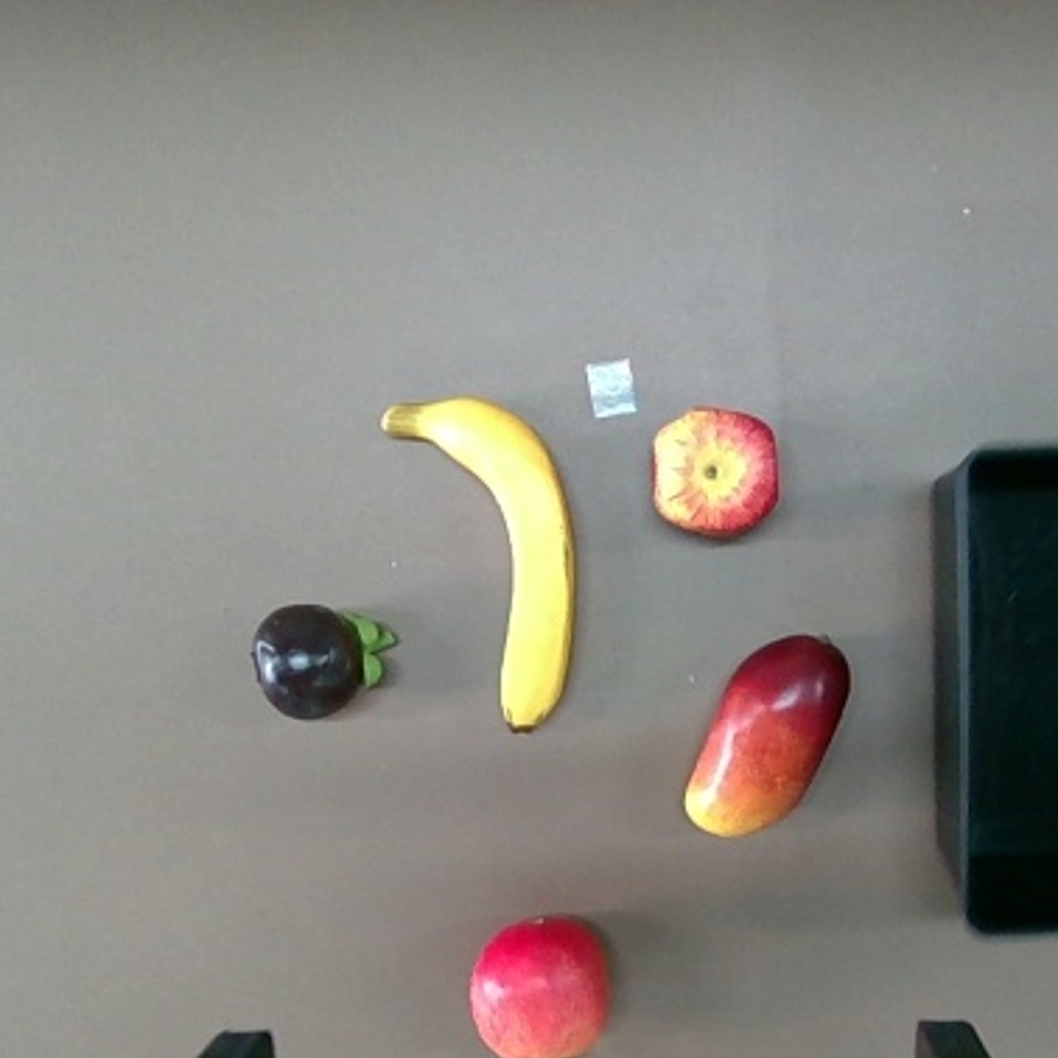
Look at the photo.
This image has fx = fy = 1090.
compared to the apple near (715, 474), the banana is more to the left in this shot.
camera-frame move from the small white tag near (611, 379) to the apple near (715, 474): 0.055 m right, 0.060 m down and 0.049 m back
